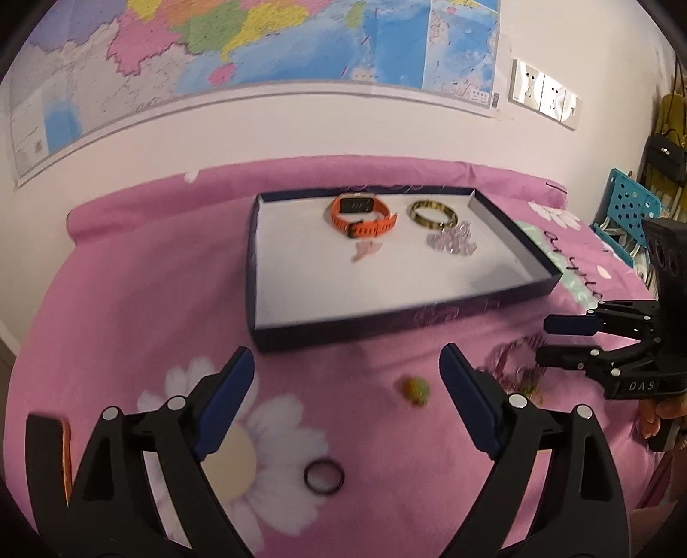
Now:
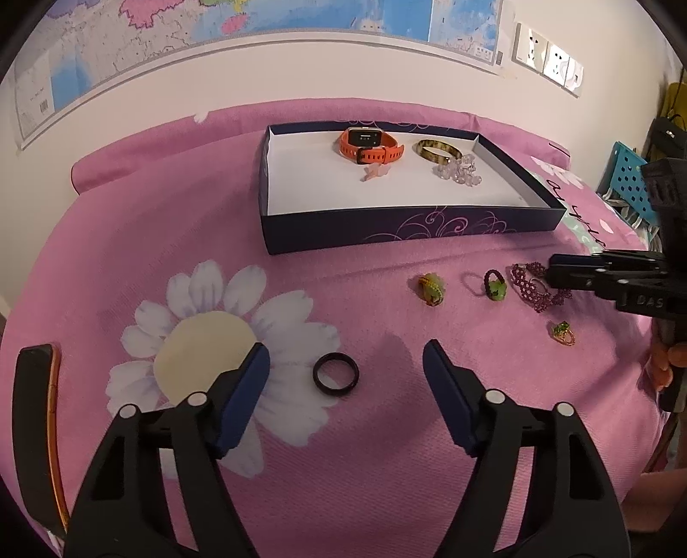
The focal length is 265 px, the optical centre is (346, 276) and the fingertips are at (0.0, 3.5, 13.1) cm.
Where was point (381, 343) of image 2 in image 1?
[365, 446]
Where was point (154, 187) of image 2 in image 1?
[147, 257]
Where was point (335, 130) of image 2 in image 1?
[327, 196]
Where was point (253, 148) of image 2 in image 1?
[243, 218]
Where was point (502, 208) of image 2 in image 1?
[496, 292]
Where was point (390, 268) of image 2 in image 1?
[377, 368]
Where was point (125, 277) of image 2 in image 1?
[123, 361]
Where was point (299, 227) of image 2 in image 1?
[288, 332]
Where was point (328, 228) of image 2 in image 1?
[316, 335]
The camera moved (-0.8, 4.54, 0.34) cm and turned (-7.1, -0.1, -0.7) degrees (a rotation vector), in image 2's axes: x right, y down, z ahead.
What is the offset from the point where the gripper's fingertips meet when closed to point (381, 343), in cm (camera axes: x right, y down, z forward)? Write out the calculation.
In image 1: (365, 446)
Lens distortion: too large to triangulate
Depth by eye ≈ 13.5 cm
Right of the camera = (x − centre x) × depth / focal length = (381 − 346) × 13.5 / 265 = 1.8 cm
Down from the camera = (y − centre y) × depth / focal length = (343 − 276) × 13.5 / 265 = 3.4 cm
From the fingertips = (right, down, depth) − fingertips = (1.8, 3.4, 13.5) − (0.0, 3.5, 13.1) = (1.8, -0.1, 0.4) cm
Between the fingers? yes
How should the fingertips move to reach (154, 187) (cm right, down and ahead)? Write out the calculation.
In image 1: (147, 257)
Lens distortion: too large to triangulate
Depth by eye ≈ 22.0 cm
Right of the camera ≈ -20.9 cm
Down from the camera ≈ -9.7 cm
From the fingertips = (right, down, depth) − fingertips = (-20.9, -9.7, 22.0) − (0.0, 3.5, 13.1) = (-20.9, -13.2, 8.9) cm
Between the fingers? no
